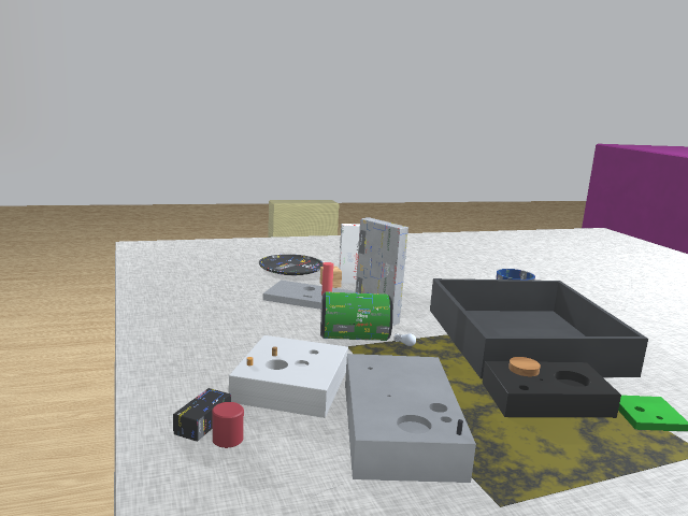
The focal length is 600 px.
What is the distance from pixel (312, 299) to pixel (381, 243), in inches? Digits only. 7.0
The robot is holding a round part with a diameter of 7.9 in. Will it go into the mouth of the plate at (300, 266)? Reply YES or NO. NO
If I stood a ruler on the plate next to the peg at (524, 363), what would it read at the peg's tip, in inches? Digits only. 0.4
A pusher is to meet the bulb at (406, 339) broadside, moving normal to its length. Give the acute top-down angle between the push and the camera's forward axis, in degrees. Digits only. 19
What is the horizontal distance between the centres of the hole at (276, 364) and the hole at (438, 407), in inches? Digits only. 8.7
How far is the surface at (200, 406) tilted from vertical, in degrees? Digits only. 90
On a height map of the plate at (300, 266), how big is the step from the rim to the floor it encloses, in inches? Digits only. 0.4
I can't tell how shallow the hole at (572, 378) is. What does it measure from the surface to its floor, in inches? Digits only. 0.5
